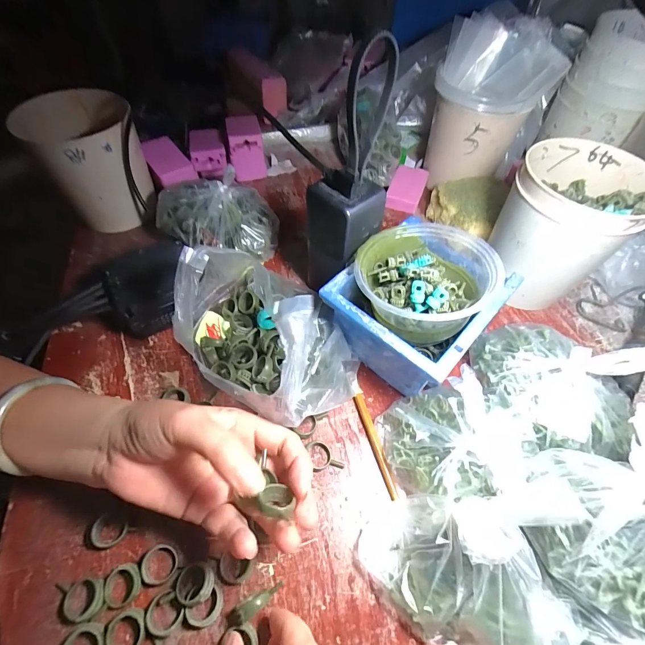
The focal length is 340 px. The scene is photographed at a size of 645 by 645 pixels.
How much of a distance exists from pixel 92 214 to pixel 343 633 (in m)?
0.482

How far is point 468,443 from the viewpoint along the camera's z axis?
0.247 meters

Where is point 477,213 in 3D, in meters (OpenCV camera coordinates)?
(0.188, -0.133, 0.415)

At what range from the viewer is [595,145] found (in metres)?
0.330

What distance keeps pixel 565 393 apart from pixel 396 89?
1.680ft

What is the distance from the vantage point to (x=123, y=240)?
0.426 m

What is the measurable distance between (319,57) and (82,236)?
0.540 m

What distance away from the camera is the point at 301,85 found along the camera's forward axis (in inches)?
25.83

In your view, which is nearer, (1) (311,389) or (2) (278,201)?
(1) (311,389)

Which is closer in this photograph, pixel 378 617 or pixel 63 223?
pixel 378 617

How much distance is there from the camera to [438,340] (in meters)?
0.289

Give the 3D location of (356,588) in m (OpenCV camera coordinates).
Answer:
(0.024, 0.186, 0.239)

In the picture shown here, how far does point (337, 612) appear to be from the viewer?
23.1cm

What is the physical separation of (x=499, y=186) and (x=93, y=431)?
0.499 meters

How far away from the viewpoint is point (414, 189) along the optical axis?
0.465m

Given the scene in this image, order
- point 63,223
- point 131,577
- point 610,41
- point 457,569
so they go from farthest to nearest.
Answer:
1. point 63,223
2. point 610,41
3. point 131,577
4. point 457,569

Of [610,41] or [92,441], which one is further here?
[610,41]

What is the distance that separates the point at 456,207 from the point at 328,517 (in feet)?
1.227

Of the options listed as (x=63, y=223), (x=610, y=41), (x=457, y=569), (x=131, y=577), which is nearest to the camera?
(x=457, y=569)

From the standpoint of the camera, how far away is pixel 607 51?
36.4 centimetres

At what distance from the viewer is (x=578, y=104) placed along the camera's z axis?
39.8cm

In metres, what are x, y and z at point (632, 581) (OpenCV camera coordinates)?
(0.169, 0.142, 0.187)

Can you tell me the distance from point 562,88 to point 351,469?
517 millimetres
